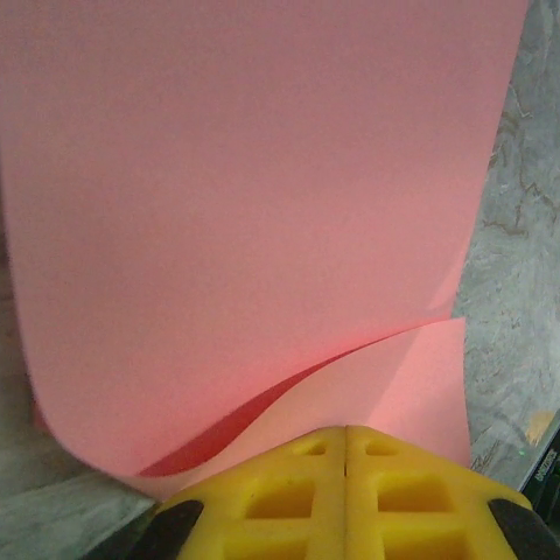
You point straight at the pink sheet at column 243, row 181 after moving one centimetre left and six centimetres up.
